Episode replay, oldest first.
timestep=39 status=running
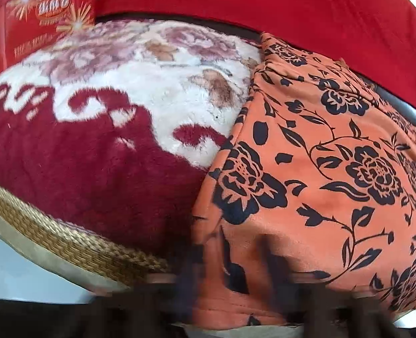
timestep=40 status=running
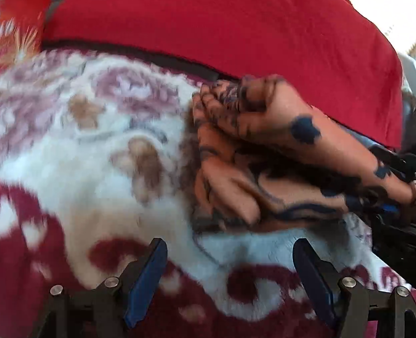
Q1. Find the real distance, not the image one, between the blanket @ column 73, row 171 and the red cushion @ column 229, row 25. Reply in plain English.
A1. As the crow flies, the blanket @ column 73, row 171 to the red cushion @ column 229, row 25 is 44.5 cm.

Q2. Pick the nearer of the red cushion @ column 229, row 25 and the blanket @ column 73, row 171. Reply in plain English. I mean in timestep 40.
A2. Looking at the red cushion @ column 229, row 25 and the blanket @ column 73, row 171, the camera sits closer to the blanket.

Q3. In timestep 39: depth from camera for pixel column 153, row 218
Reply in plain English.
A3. The distance from the camera to pixel column 153, row 218 is 11.3 cm.

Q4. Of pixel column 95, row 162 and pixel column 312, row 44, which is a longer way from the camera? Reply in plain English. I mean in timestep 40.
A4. Between pixel column 95, row 162 and pixel column 312, row 44, the object deeper in the scene is pixel column 312, row 44.

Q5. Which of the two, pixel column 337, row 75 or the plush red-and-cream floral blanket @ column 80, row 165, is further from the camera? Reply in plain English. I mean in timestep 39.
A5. As for pixel column 337, row 75 and the plush red-and-cream floral blanket @ column 80, row 165, the farther away is pixel column 337, row 75.

